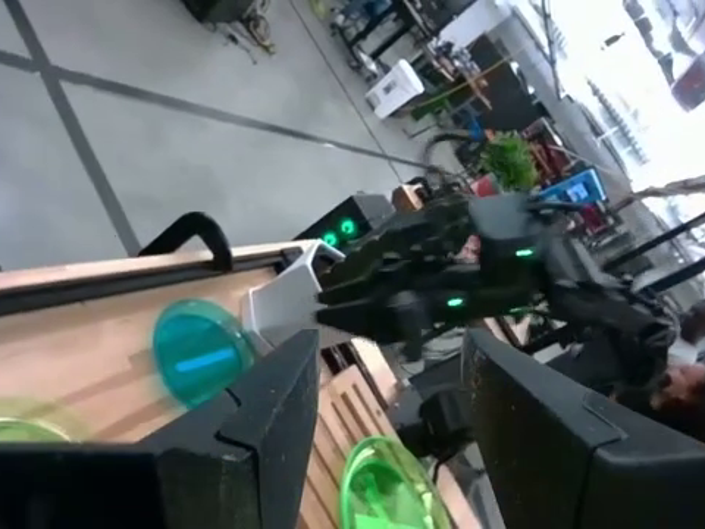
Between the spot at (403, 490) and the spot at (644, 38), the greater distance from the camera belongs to the spot at (644, 38).
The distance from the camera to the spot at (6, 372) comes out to 0.401 meters.
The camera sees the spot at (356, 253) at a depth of 0.618 meters.
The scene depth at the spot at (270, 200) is 2.803 meters.
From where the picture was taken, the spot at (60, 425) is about 0.413 meters away.
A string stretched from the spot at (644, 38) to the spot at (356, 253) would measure 5.182 meters.
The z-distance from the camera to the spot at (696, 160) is 4.363 meters.
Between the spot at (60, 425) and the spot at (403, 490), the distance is 0.314 meters.
